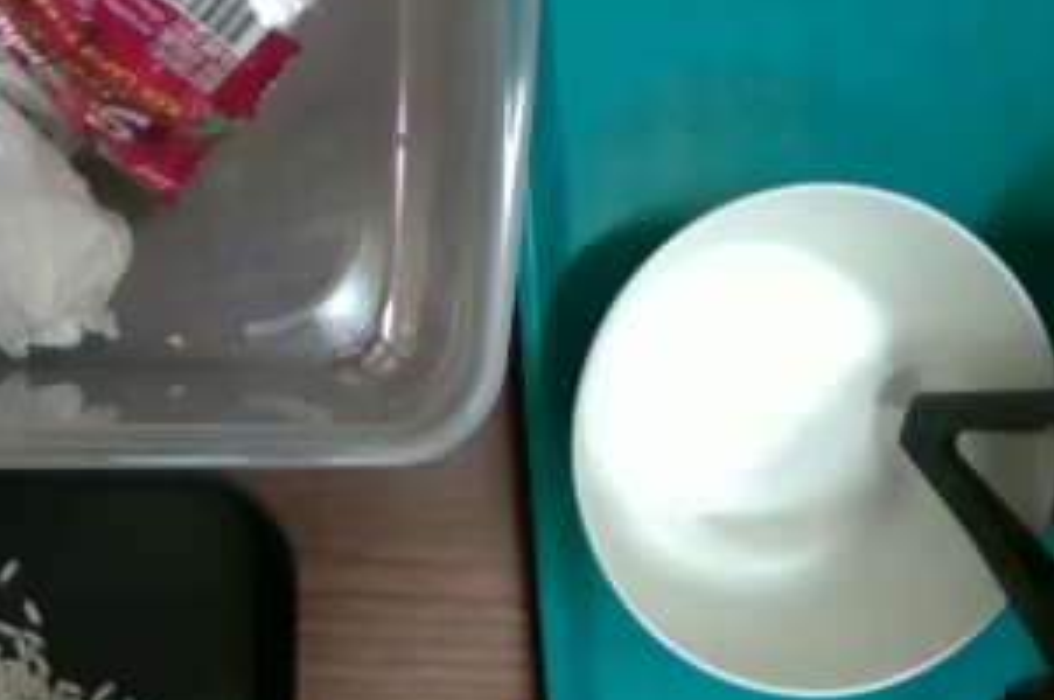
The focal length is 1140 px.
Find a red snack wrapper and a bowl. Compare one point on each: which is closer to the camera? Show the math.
Red snack wrapper: at (145, 12), depth ≈ 26.1 cm
Bowl: at (821, 302), depth ≈ 30.5 cm
Comparison: 26.1 < 30.5
Answer: red snack wrapper
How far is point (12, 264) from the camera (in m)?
0.252
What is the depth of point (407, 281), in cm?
29.5
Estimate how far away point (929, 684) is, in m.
0.318
